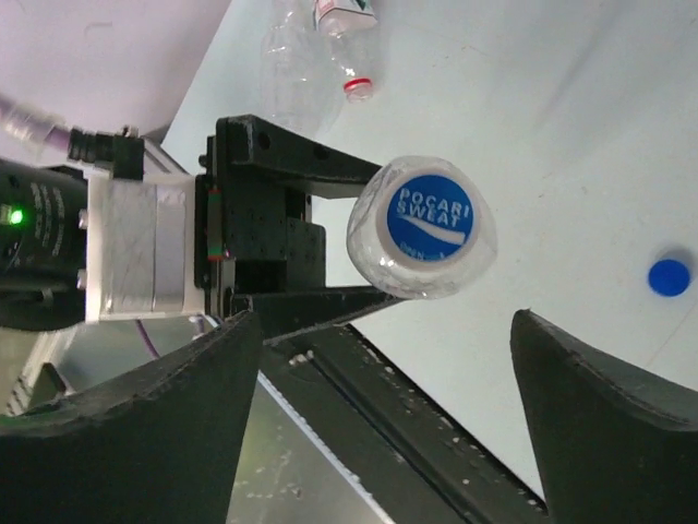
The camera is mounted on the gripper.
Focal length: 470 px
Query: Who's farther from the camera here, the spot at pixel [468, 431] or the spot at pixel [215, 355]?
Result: The spot at pixel [468, 431]
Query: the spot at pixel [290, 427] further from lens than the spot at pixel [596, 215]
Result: Yes
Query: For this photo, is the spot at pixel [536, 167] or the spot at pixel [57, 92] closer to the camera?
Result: The spot at pixel [536, 167]
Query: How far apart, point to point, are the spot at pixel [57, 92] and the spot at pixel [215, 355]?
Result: Roughly 67.7 centimeters
